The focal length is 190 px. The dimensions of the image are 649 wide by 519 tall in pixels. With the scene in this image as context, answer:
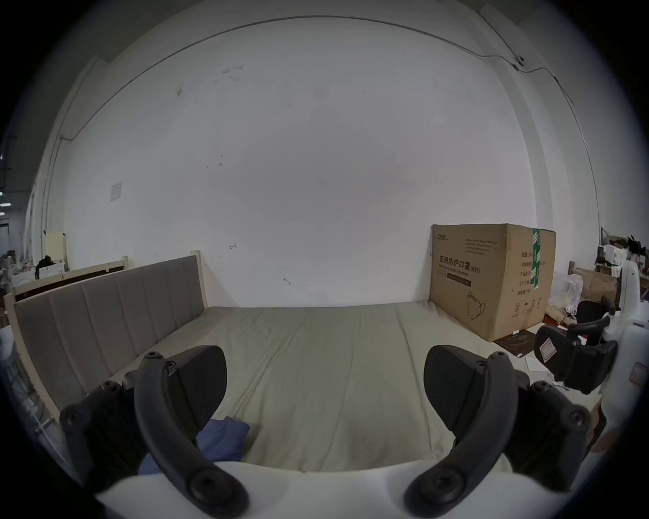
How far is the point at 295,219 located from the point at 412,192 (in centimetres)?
73.5

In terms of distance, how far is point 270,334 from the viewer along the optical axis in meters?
0.808

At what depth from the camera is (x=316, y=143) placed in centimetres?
101.6

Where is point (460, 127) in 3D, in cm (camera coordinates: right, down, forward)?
(99.4, -97.0, 94.9)

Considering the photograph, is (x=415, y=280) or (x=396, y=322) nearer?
(x=396, y=322)

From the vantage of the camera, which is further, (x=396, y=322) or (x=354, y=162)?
(x=354, y=162)

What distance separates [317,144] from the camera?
101.7 cm

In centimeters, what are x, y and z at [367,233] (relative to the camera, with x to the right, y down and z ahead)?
(25.0, -15.7, 110.3)

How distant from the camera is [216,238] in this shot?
109.0 cm

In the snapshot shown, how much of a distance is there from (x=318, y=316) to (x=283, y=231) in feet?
1.698

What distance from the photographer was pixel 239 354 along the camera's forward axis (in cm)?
63.6

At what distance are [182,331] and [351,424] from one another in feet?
2.908

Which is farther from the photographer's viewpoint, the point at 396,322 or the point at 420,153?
the point at 420,153

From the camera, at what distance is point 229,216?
1.073 metres

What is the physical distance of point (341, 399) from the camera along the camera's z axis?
431mm

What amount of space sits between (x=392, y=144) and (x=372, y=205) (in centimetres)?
43.4

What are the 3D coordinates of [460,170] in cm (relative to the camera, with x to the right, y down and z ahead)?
(93.9, -62.3, 102.3)

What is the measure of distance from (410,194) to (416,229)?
0.736ft

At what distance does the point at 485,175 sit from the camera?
101.5 cm

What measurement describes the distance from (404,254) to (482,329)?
63.8cm

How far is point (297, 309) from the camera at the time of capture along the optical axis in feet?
3.649
